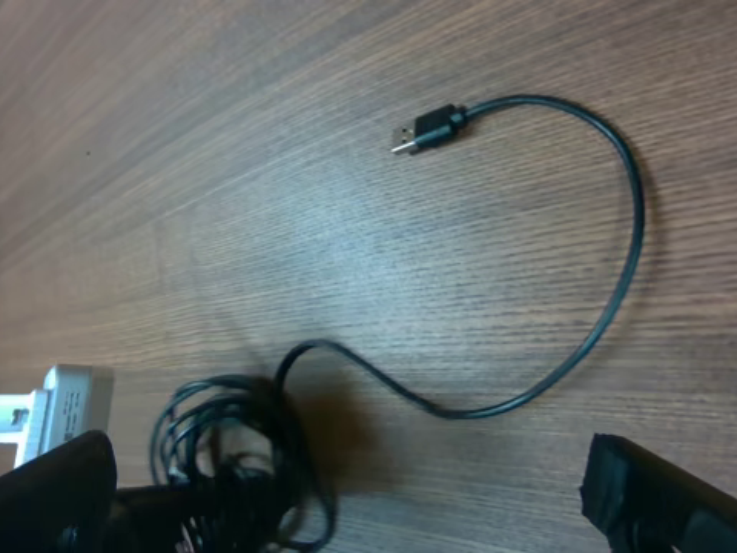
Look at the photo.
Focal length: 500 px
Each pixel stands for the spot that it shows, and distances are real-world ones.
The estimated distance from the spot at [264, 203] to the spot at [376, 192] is 3.0 inches.
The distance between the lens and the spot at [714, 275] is 6.3 inches.
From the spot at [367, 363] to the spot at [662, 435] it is 4.8 inches.
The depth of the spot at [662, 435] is 6.6 inches.
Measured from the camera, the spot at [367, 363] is 9.4 inches away.
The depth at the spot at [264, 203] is 10.9 inches.
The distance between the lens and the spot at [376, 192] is 9.2 inches.
